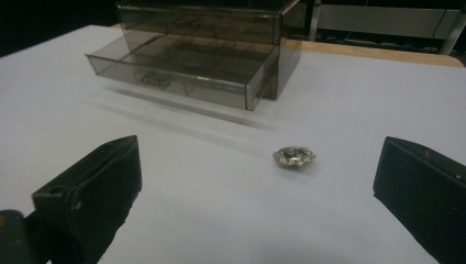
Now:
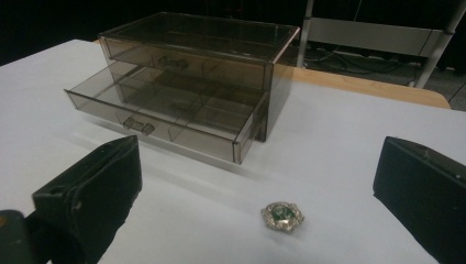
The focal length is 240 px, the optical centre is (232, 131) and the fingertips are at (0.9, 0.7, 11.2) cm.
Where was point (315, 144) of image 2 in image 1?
[326, 101]
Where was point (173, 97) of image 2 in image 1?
[187, 61]
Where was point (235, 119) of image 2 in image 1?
[247, 78]
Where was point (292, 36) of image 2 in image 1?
out of view
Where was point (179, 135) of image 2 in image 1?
[194, 88]
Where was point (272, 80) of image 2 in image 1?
[281, 35]
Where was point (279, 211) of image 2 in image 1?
[291, 152]
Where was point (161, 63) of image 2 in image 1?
[174, 25]
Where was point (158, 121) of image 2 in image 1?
[174, 75]
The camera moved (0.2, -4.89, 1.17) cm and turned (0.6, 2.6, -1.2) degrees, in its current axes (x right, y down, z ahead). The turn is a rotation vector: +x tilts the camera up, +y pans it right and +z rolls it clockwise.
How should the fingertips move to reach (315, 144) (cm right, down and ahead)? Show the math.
In image 1: (326, 101)
Lens distortion: small
Without the rotation = (326, 101) rotated by (-0.6, -2.6, 1.2) degrees = (314, 106)
Disparity in y = 106 - 144 = -38 px
Pixels from centre = 106 - 131 = -25 px
Depth = (focal length * move down - pixels from centre * move ahead) / disparity = (240 * (-4.89) - (-25) * 1.17) / (-38) = (-1173.6 - (-29.25)) / (-38) = -1144.35 / (-38) = 30.1 cm
Right of the camera = (x - centre x) * depth / focal length = (315 - 232) * 30.1 / 240 = 10.4 cm
Down from the camera = (y - centre y) * depth / focal length = (144 - 131) * 30.1 / 240 = 1.6 cm
From the fingertips = (right, down, depth) - fingertips = (10.4, 1.6, 30.1) - (0.9, 0.7, 11.2) = (9.5, 0.9, 18.9) cm
Would the fingertips close on that exact spot? no
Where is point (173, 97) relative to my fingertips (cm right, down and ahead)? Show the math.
In image 1: (187, 61)
Lens distortion: small
Without the rotation = (187, 61) rotated by (-0.6, -2.6, 1.2) degrees = (177, 62)
Disparity in y = 62 - 97 = -35 px
Pixels from centre = 62 - 131 = -69 px
Depth = (focal length * move down - pixels from centre * move ahead) / disparity = (240 * (-4.89) - (-69) * 1.17) / (-35) = (-1173.6 - (-80.73)) / (-35) = -1092.87 / (-35) = 31.2 cm
Right of the camera = (x - centre x) * depth / focal length = (173 - 232) * 31.2 / 240 = -7.7 cm
Down from the camera = (y - centre y) * depth / focal length = (97 - 131) * 31.2 / 240 = -4.4 cm
From the fingertips = (right, down, depth) - fingertips = (-7.7, -4.4, 31.2) - (0.9, 0.7, 11.2) = (-8.6, -5.1, 20.0) cm
Would the fingertips close on that exact spot? no
